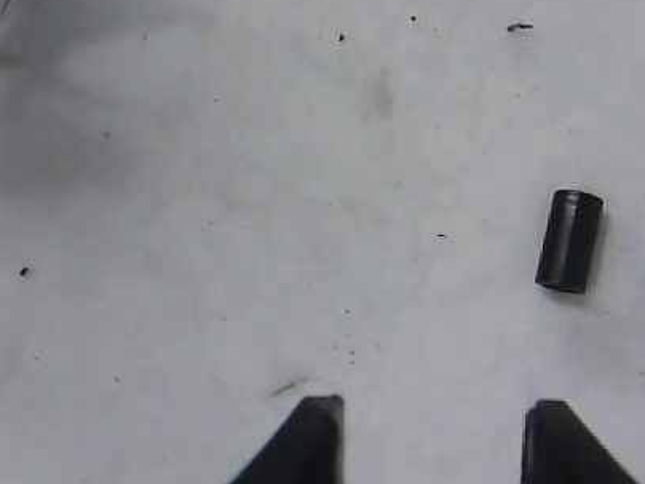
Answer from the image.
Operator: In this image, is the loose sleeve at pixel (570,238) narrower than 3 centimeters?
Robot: yep
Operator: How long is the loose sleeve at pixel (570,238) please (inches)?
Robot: close to 1.4 inches
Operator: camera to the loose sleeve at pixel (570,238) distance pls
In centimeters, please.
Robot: Roughly 27.3 centimeters from the viewpoint.
